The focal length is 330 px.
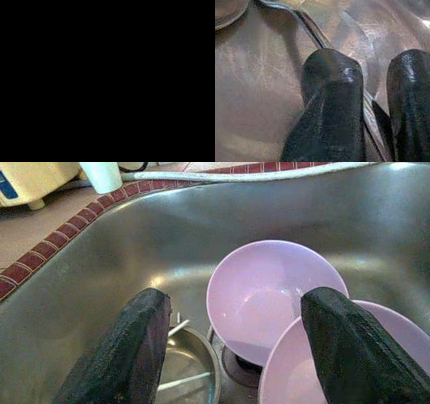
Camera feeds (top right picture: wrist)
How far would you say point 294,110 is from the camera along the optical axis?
0.134 meters

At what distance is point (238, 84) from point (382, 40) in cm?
7.3

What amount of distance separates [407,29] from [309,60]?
3.10 inches

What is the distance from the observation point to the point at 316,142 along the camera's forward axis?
0.065 meters

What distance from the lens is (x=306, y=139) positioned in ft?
0.217

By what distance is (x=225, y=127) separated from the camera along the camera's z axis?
4.92 inches

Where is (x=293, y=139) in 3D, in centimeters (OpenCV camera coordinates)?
(-0.6, 1.2, 6.9)

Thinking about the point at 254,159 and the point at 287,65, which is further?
the point at 287,65

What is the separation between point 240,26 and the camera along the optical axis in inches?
5.87

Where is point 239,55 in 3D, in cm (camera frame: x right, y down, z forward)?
(-3.6, -1.1, 14.2)

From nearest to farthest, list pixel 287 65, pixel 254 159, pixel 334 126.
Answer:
pixel 334 126
pixel 254 159
pixel 287 65

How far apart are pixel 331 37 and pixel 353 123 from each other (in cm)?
9.5

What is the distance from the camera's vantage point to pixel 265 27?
15.3 cm

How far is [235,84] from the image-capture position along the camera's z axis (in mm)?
135

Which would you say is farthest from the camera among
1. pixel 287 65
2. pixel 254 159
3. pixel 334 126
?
pixel 287 65

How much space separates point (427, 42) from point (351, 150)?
111 mm

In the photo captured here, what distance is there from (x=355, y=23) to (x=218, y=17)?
6.7cm

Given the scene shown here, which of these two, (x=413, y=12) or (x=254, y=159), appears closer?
(x=254, y=159)

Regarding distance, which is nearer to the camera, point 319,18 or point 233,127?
point 233,127

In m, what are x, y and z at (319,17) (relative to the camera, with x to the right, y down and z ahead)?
(-0.002, -0.033, 0.162)

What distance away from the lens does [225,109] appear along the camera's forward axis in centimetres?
12.9

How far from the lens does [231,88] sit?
13.4 centimetres

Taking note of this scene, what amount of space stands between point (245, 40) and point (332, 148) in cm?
9.7
